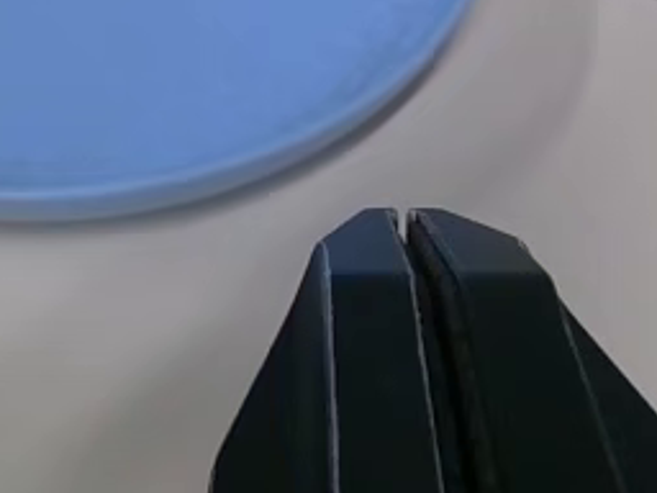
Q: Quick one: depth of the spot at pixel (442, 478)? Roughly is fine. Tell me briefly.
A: From the lens, the spot at pixel (442, 478) is about 6 centimetres away.
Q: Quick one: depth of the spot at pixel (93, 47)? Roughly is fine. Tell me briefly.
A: From the lens, the spot at pixel (93, 47) is about 23 centimetres away.
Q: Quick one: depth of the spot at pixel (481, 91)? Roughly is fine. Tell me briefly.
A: From the lens, the spot at pixel (481, 91) is about 24 centimetres away.
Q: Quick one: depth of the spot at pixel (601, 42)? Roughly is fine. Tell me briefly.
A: From the lens, the spot at pixel (601, 42) is about 25 centimetres away.
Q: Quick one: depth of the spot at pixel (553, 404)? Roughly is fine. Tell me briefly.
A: From the lens, the spot at pixel (553, 404) is about 7 centimetres away.
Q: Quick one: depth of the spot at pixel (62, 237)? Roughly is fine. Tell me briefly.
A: From the lens, the spot at pixel (62, 237) is about 20 centimetres away.
